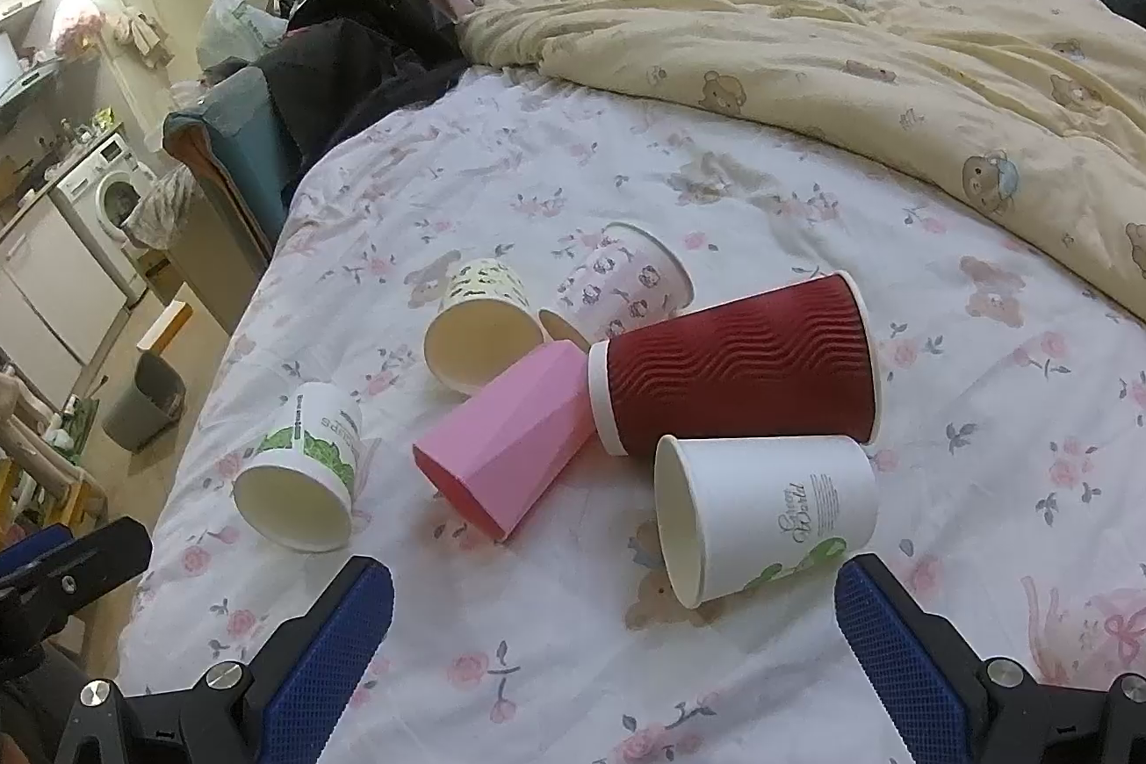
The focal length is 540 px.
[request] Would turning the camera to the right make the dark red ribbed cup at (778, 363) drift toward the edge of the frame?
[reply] No.
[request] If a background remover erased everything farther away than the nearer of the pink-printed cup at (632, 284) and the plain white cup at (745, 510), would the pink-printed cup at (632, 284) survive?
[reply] No.
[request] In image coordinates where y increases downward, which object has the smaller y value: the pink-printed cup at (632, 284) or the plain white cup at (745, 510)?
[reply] The pink-printed cup.
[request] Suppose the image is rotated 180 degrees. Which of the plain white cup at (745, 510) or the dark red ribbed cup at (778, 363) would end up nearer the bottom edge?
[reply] The dark red ribbed cup.
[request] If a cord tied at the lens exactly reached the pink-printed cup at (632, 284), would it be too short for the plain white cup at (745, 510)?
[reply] No.
